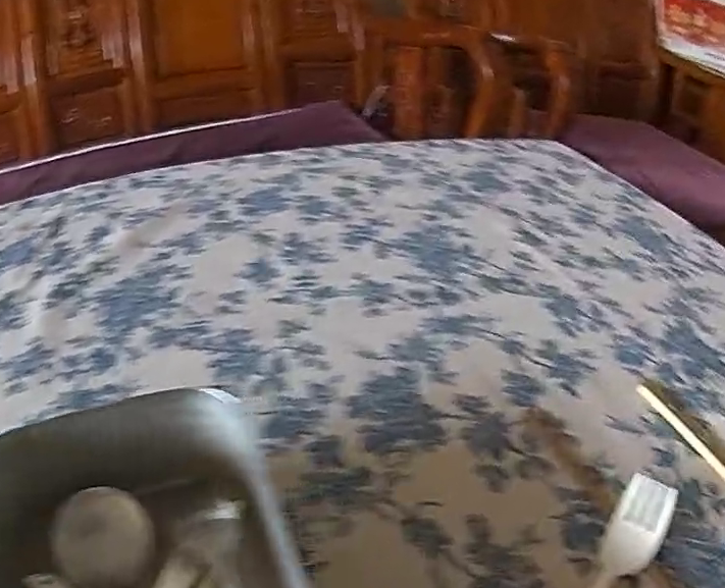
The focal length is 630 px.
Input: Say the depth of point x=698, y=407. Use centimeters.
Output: About 34.9 centimeters.
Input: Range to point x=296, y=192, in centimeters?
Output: About 60.1 centimeters.
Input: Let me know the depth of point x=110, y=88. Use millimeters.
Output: About 1179 millimeters.
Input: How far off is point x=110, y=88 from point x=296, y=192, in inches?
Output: About 31.7 inches.
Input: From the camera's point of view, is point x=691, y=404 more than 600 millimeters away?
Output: No.
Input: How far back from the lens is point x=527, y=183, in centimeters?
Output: About 66.0 centimeters.
